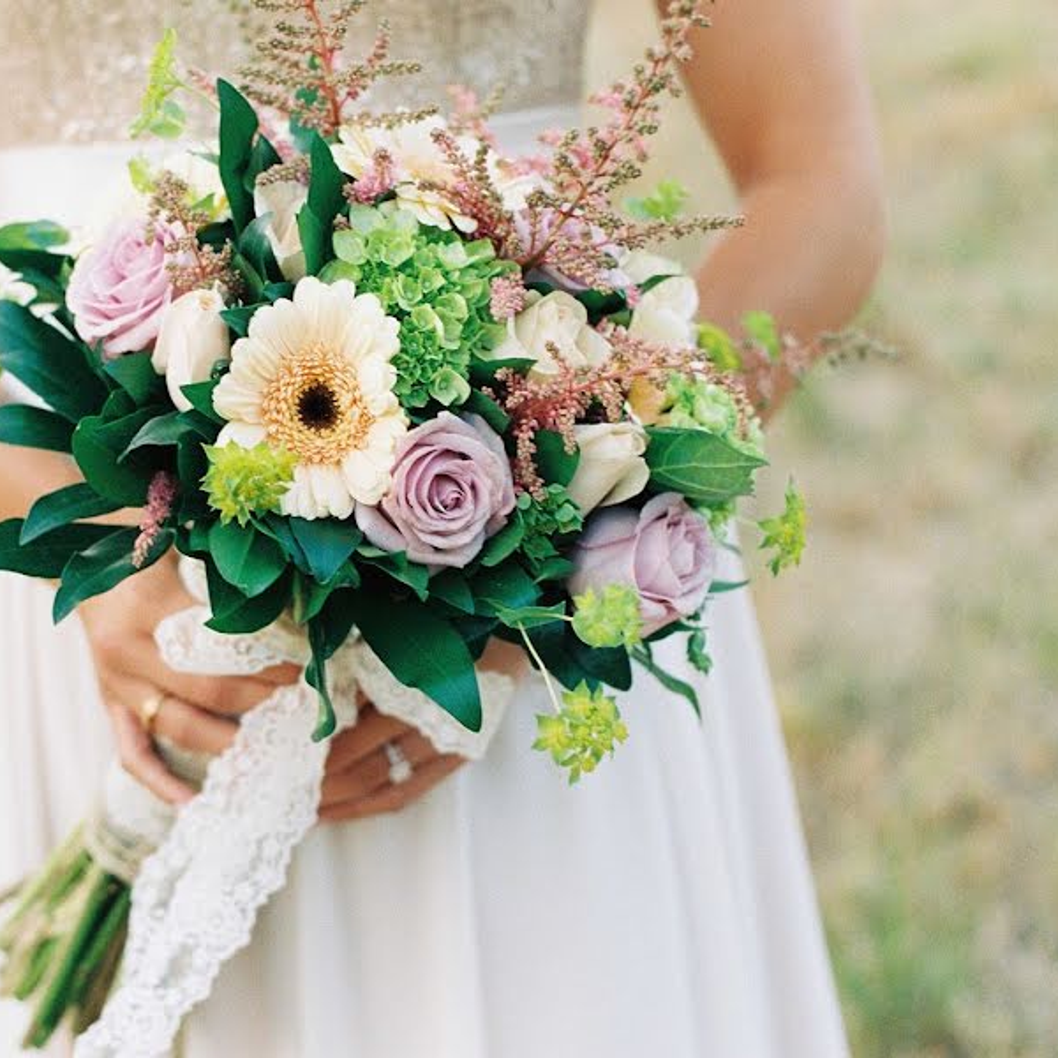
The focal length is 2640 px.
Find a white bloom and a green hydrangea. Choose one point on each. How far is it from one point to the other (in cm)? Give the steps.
White bloom: pixel (318, 395), depth ≈ 102.6 cm
Green hydrangea: pixel (424, 297), depth ≈ 101.6 cm
Offset in the image plane ≈ 5.5 cm
Depth offset = 102.6 - 101.6 = 1.0 cm
Straight-line distance = sqrt(offset in the image plane^2 + depth offset^2) = sqrt(5.5^2 + 1.0^2) = 5.6 cm
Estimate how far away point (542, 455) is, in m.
1.044
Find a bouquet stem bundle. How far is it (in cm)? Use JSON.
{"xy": [76, 912], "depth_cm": 128.2}
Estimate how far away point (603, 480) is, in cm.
104.5
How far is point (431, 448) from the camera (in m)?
1.009
